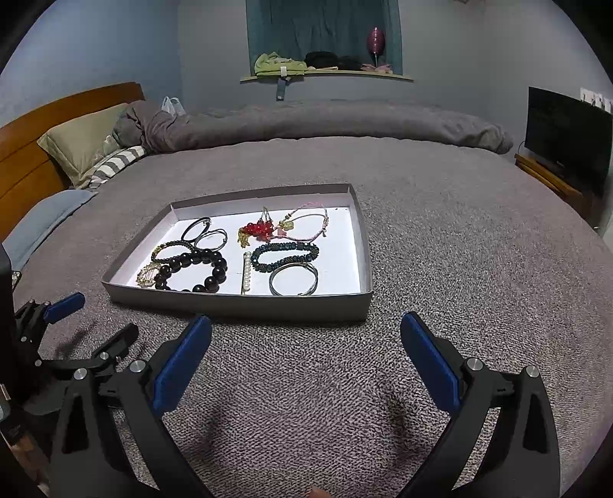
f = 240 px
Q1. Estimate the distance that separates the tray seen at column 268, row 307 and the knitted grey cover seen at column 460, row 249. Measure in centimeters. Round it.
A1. It's about 22 cm.

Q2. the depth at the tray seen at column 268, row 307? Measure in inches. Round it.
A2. Around 7 in.

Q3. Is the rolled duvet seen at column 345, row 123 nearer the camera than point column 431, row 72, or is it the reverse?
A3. The rolled duvet seen at column 345, row 123 is closest.

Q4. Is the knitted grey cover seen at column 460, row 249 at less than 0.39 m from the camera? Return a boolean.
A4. True

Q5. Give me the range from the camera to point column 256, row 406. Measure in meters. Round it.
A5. Roughly 0.13 m.

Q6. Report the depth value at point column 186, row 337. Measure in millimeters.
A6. It's 86 mm away.

